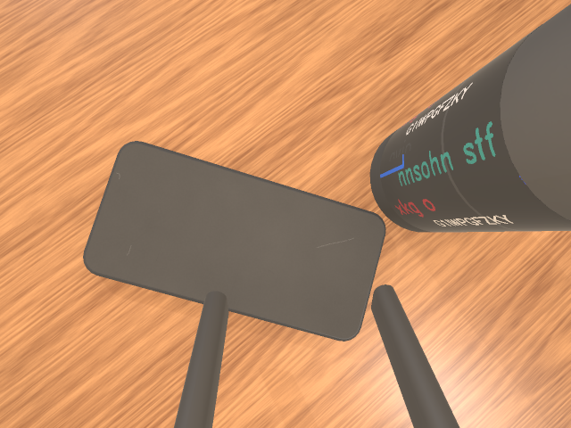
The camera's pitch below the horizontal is 83 deg.
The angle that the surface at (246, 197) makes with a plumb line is 90 deg.
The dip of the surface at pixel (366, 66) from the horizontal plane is 0 deg.
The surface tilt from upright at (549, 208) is 1 deg.
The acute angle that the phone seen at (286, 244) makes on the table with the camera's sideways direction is 16 deg.
